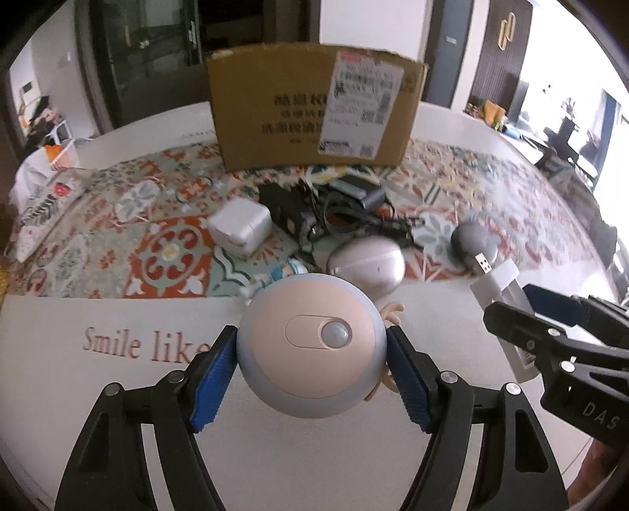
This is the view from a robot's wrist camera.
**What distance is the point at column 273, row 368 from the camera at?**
~9.0 cm

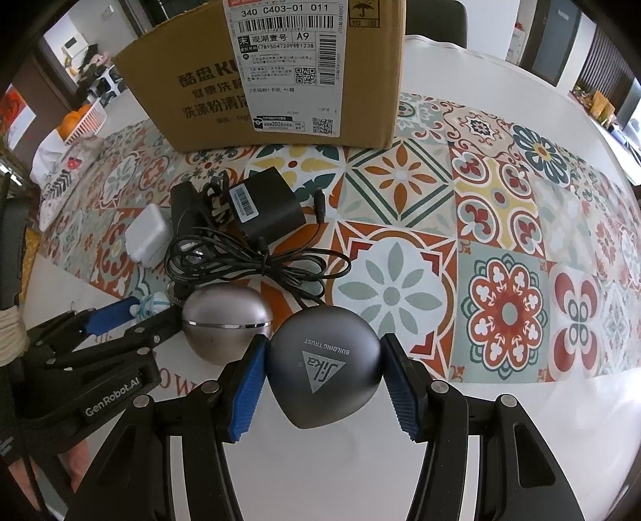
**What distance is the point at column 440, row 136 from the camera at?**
~19.2 cm

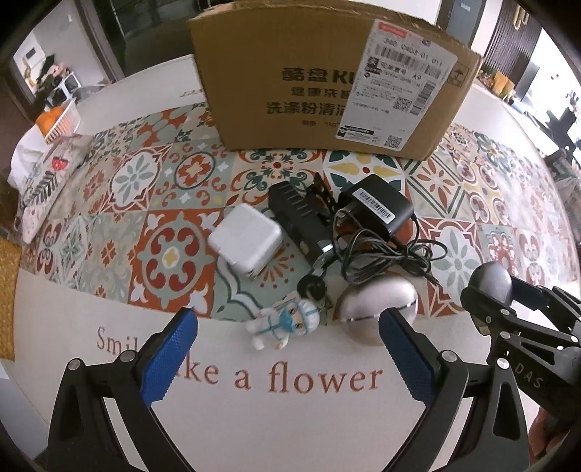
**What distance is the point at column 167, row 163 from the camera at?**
~22.7 cm

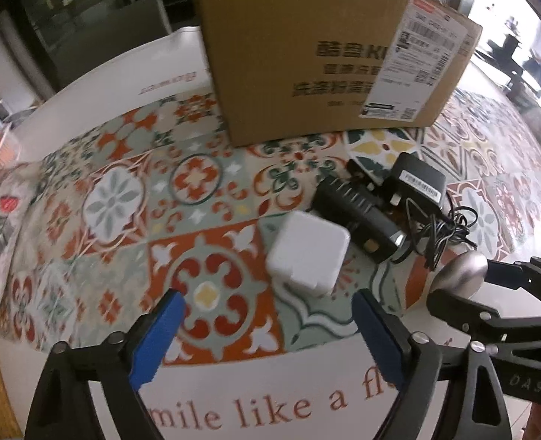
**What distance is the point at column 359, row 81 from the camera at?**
~14.4 cm

